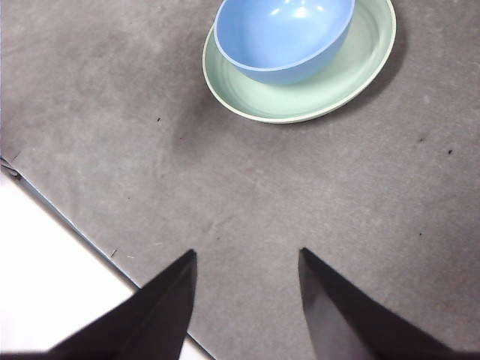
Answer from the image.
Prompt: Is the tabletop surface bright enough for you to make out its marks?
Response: Yes, the lighting is good enough to see small dark marks and scuffs on the surface.

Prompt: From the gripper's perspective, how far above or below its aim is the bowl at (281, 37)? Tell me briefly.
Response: 8.2cm up in the tool frame.

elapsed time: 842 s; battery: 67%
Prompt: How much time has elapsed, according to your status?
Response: The elapsed time is 842 seconds.

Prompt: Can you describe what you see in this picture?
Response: A blue bowl sits on a pale green plate or shallow dish on a grey-brown surface, with dark gripper fingers at the bottom and a white area in the lower left corner.

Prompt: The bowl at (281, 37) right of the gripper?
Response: yes

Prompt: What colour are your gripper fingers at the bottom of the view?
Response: Black or dark grey

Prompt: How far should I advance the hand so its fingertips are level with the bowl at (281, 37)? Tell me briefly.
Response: Still 30.2cm.

